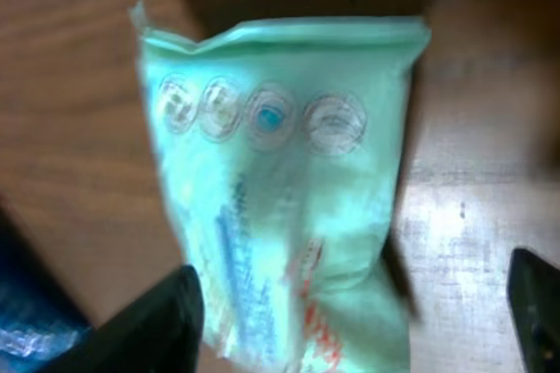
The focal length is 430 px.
**Is the target, the green wipes pack, left or right of where the fingers are?**
left

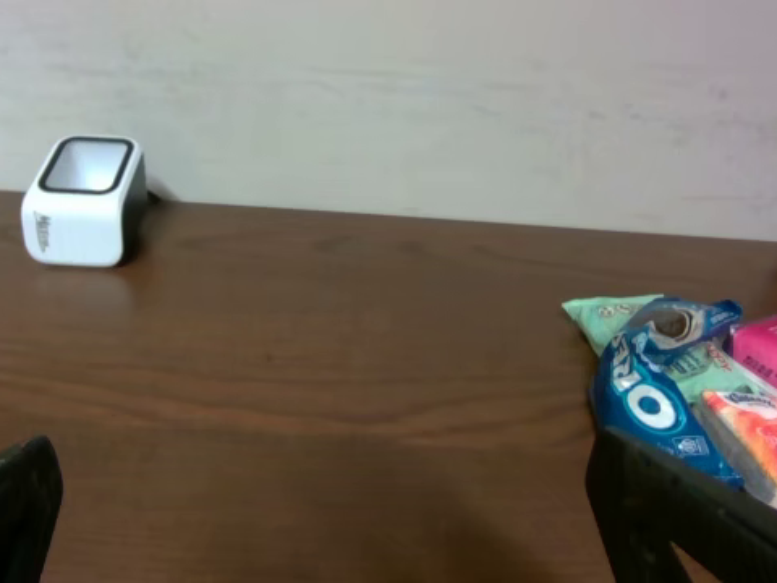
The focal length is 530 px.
**Is the target, the blue Oreo pack, left or right of where the fingers are?**
right

